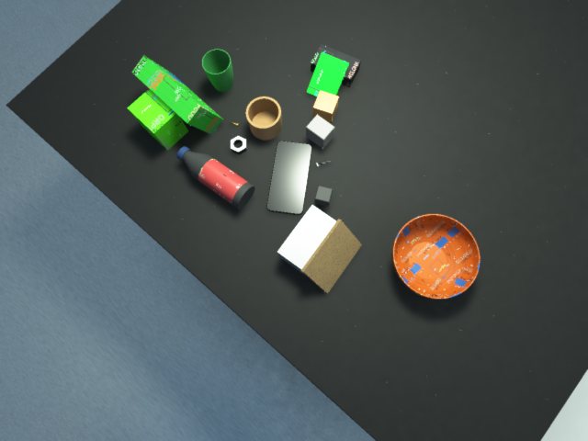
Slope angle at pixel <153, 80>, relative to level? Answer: 19 degrees
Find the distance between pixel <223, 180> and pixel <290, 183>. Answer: 14.0 cm
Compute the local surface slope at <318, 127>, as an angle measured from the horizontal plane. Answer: 1 degree
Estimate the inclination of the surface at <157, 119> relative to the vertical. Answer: 90 degrees
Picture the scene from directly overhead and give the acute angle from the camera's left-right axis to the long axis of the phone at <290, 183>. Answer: 82 degrees
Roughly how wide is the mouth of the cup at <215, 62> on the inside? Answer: 5.7 cm
